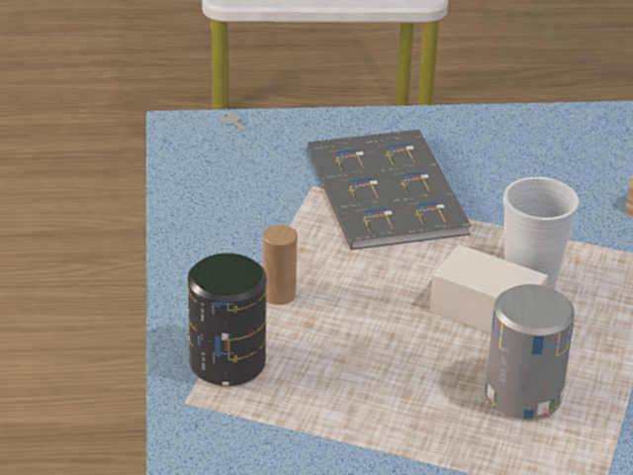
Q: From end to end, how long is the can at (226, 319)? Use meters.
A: 0.13
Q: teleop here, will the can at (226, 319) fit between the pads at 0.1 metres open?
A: yes
